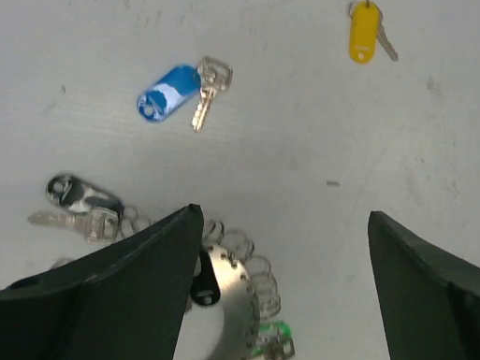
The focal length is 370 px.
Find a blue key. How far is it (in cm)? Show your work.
Position in the image: (180, 85)
Endpoints: (142, 115), (196, 71)
Span in pixels = √((196 − 142)² + (115 − 71)²) = 70 px
True span ≈ 4.9 cm
Depth = focal length × true span / span in pixels = 370 × 4.9 / 70 = 25.9 cm
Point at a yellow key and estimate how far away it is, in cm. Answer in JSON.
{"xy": [365, 13], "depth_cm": 29.6}
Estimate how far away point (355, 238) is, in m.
0.314
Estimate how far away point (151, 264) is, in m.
0.101
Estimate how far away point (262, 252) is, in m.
0.288
